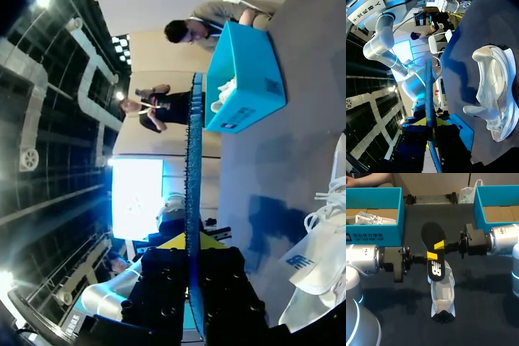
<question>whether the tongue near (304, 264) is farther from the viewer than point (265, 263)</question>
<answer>no</answer>
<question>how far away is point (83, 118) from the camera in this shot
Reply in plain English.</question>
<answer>By my estimate, point (83, 118) is 155.9 inches from the camera.</answer>
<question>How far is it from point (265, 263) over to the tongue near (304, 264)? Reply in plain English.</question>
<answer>The distance of point (265, 263) from the tongue near (304, 264) is about 13.5 inches.</answer>
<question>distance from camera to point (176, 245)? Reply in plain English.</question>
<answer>Point (176, 245) has a depth from the camera of 3.5 inches.</answer>
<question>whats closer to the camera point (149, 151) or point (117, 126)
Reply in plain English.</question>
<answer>Checking point (149, 151) against point (117, 126), the one with less depth is point (149, 151).</answer>
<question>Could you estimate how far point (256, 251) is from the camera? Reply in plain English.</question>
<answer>Point (256, 251) appears at a camera distance of 15.0 inches.</answer>
